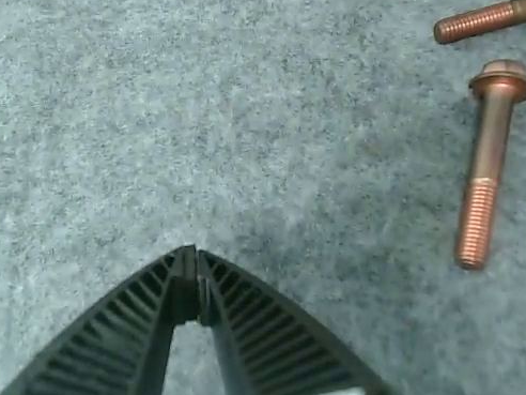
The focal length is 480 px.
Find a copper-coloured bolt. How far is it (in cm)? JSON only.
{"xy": [501, 86], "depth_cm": 17.0}
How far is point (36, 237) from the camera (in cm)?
18.0
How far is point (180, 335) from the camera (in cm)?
16.1
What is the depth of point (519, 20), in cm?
18.9
